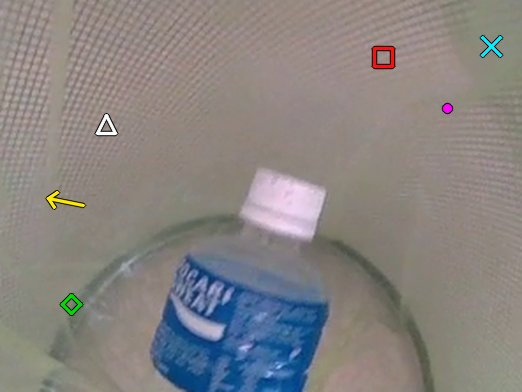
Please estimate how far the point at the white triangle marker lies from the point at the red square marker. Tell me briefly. Around 10.1 centimetres.
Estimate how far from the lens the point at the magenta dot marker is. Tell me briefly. Somewhere near 21.8 centimetres.
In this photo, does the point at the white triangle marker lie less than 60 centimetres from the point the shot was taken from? Yep
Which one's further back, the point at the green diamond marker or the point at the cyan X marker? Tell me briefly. The point at the green diamond marker sits farther back.
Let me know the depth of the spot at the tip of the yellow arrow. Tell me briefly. Roughly 28.0 centimetres from the viewpoint.
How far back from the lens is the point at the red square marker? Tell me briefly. Around 21.5 centimetres.
